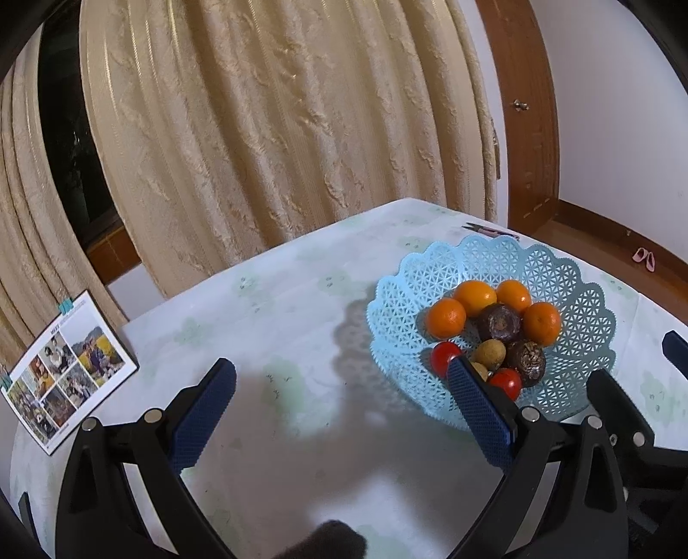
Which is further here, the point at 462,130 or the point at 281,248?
the point at 462,130

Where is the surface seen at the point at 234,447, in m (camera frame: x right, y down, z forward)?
(-0.093, 0.143, 0.186)

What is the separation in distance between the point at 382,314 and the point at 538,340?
0.141 m

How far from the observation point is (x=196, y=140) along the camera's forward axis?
41.9 cm

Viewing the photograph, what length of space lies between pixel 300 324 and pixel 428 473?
0.691 ft

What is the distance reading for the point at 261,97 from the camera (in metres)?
0.529

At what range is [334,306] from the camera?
1.029 ft

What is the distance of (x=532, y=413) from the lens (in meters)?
0.060

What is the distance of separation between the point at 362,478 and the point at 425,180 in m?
0.839

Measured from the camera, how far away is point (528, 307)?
0.632 feet

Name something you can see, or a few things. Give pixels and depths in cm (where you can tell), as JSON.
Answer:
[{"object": "beige curtain", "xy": [280, 129], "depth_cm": 58.4}, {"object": "light blue lattice basket", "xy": [572, 284]}, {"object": "photo card", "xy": [65, 366]}]

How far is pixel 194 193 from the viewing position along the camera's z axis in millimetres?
480

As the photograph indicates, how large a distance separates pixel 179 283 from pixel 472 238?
0.656 meters

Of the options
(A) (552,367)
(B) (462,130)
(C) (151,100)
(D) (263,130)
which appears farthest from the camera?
(B) (462,130)

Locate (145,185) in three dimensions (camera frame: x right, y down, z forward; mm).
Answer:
(-462, -232, 465)

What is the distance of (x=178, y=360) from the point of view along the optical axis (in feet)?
0.968

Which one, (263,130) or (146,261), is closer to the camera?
(146,261)

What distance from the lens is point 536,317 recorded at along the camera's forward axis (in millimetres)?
178
